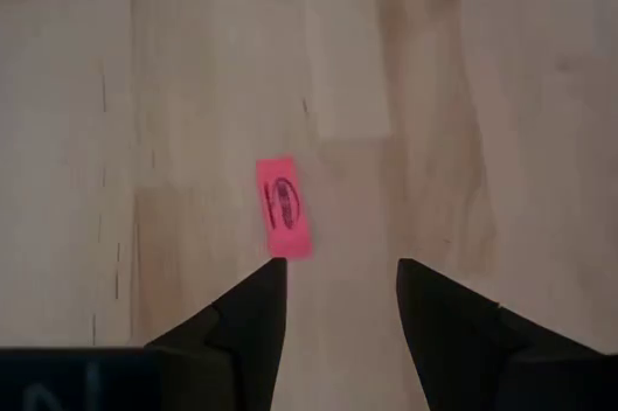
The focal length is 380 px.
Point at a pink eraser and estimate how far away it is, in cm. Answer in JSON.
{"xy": [290, 241], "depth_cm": 19.3}
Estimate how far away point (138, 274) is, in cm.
18.1
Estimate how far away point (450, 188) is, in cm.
21.2
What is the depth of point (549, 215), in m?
0.219
